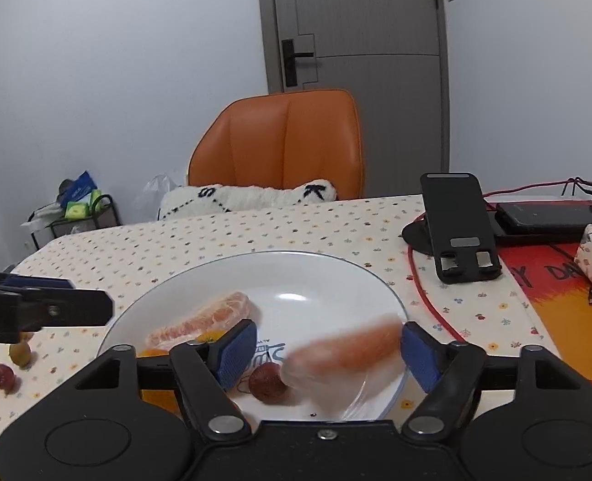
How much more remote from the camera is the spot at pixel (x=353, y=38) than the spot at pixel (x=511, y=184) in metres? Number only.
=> 0.37
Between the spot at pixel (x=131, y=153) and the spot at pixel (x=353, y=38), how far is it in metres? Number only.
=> 1.30
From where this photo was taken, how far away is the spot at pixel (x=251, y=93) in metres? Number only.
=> 1.55
